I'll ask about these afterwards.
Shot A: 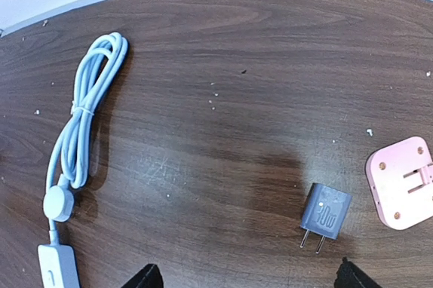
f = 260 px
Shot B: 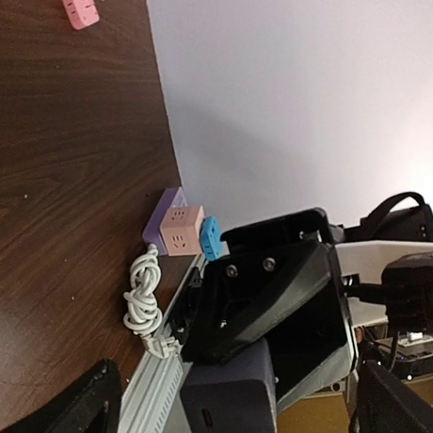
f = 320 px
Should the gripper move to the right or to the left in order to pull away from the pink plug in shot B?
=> Right.
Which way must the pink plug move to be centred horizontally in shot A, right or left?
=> Left.
